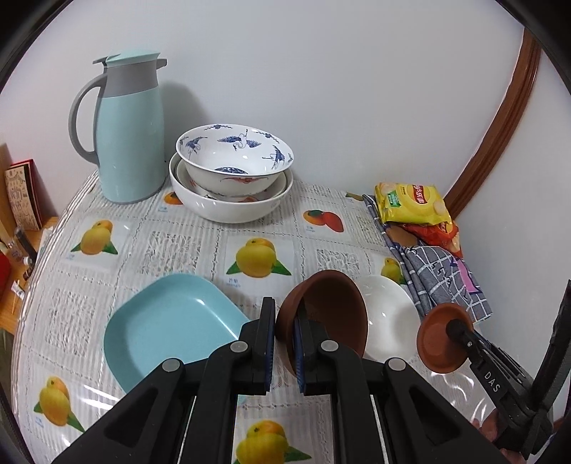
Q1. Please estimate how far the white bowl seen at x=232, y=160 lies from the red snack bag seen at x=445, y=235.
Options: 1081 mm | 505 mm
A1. 505 mm

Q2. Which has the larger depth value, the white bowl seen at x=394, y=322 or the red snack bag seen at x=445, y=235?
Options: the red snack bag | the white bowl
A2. the red snack bag

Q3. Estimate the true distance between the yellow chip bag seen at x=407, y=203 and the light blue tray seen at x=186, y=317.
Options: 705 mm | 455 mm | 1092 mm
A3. 455 mm

